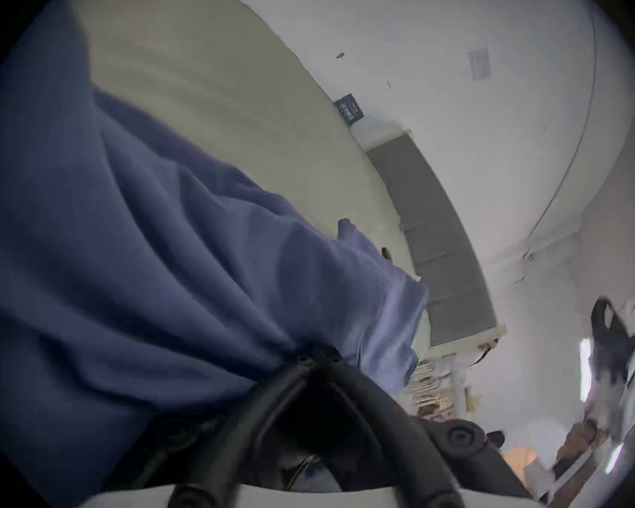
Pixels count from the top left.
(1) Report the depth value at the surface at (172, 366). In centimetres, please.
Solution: The camera is separated from the surface at (172, 366) by 6.1 cm.
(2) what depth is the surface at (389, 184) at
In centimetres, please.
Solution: The surface at (389, 184) has a depth from the camera of 99.1 cm.
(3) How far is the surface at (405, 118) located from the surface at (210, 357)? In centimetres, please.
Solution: A straight line from the surface at (405, 118) to the surface at (210, 357) would be 144.8 cm long.
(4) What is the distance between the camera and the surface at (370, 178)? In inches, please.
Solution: Seen from the camera, the surface at (370, 178) lies at a depth of 27.5 in.
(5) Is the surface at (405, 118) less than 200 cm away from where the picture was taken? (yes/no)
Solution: Yes.
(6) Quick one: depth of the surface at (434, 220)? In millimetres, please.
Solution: The surface at (434, 220) has a depth from the camera of 807 mm.
